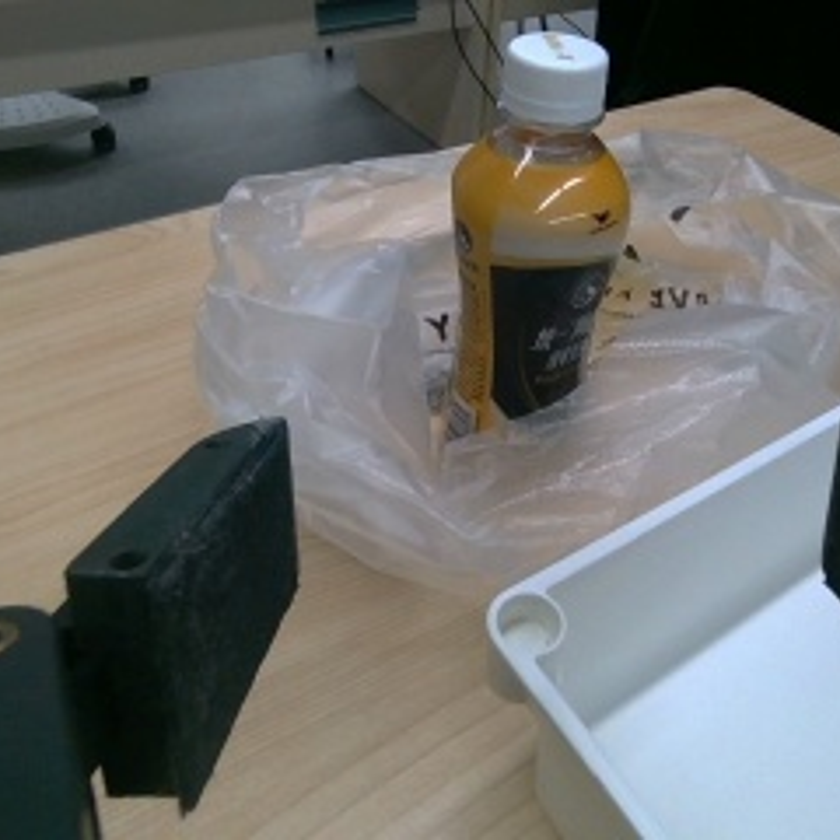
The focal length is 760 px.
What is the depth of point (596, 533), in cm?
20.1
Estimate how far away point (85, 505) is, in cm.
29.2
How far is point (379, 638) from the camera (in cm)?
26.1
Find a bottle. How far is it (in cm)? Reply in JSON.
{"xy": [537, 246], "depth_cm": 22.8}
